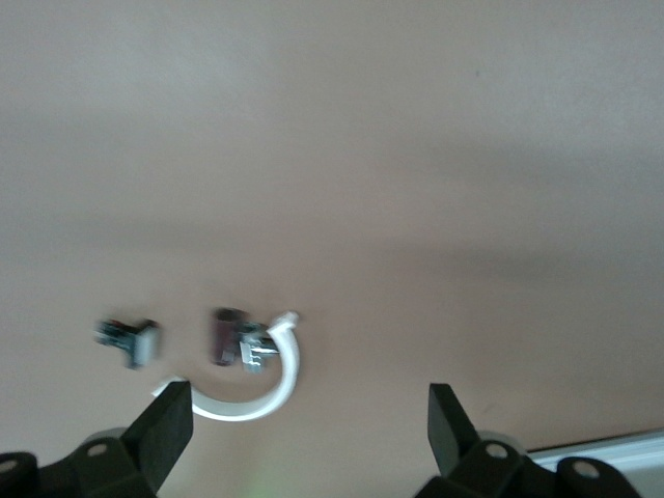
Question: distance camera the surface at (623, 444)
Measure in inches.
Answer: around 19.4 in

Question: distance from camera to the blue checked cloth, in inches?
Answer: blue checked cloth not visible

